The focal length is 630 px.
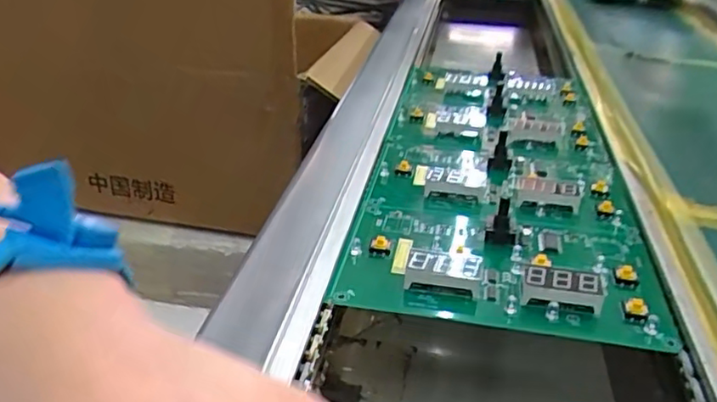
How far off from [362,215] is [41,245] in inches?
8.89

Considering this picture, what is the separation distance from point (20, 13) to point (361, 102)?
42.4 cm

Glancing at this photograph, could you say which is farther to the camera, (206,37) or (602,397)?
(206,37)

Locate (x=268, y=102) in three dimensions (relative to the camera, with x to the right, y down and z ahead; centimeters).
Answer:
(-9.8, -10.8, 68.5)

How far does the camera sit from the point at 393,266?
341 mm

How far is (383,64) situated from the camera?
62.4cm

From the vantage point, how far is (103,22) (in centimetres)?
68.0

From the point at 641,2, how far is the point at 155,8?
0.760m

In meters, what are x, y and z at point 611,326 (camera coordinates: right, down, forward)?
(0.123, 0.061, 0.306)

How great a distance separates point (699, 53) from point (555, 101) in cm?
33.6

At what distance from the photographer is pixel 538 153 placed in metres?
0.485

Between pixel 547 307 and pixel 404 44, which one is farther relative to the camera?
pixel 404 44

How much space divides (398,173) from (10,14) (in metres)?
0.543

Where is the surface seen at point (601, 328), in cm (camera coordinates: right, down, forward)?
(11.8, 6.2, 30.6)

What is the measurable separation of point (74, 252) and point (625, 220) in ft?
1.063

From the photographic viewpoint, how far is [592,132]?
50.9cm

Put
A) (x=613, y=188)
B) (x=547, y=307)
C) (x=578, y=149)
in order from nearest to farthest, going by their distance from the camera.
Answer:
(x=547, y=307) < (x=613, y=188) < (x=578, y=149)

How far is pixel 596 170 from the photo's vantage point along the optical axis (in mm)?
456

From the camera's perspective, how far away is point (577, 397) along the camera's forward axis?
39.3 cm

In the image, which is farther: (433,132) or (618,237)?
(433,132)

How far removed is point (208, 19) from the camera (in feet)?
2.153

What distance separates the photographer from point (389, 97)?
57.3 cm

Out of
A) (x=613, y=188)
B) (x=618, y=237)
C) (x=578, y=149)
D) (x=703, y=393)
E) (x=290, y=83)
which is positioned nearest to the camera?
(x=703, y=393)
